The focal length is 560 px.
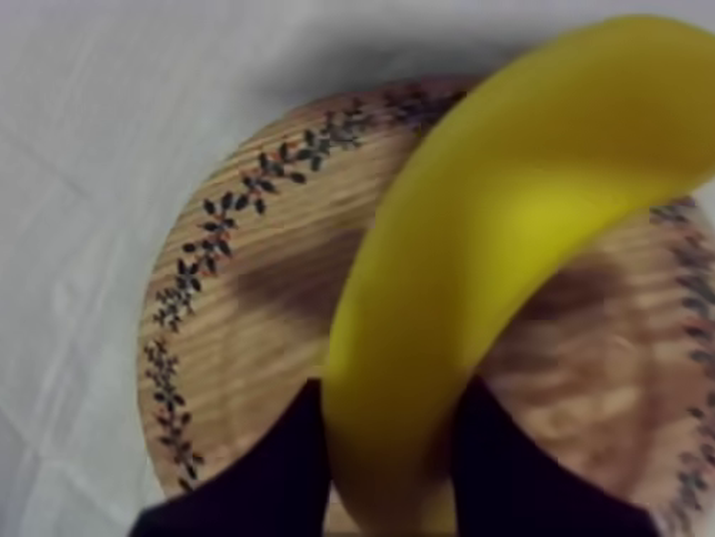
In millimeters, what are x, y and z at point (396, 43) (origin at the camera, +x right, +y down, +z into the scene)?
(17, -105, 245)

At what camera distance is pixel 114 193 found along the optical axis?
0.28 metres

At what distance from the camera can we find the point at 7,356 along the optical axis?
1.027 ft

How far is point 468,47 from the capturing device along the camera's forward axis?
238 millimetres

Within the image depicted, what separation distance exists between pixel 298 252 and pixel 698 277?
0.18 m

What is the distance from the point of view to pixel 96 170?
0.942 ft

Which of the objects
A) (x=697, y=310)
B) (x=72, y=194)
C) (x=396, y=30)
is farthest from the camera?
(x=72, y=194)

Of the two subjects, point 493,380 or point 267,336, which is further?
point 267,336

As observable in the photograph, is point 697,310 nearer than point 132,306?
Yes

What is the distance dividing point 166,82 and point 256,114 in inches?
2.34

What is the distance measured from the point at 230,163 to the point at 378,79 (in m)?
0.08

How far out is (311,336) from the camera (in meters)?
0.26

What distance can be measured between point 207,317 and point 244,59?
0.13 m

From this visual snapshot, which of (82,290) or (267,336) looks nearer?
(267,336)

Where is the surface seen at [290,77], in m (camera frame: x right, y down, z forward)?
(-0.034, -0.092, 0.257)

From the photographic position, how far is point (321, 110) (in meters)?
0.24

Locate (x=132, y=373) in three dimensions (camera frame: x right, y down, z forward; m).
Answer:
(-0.127, 0.058, 0.289)

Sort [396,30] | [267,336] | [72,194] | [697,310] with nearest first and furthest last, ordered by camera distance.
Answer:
[697,310], [396,30], [267,336], [72,194]

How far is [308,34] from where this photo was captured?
254 millimetres

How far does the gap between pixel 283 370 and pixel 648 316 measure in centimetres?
17.4

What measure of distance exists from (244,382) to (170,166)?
11.7cm

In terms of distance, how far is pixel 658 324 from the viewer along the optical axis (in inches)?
8.73

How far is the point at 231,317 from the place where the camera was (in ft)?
0.88
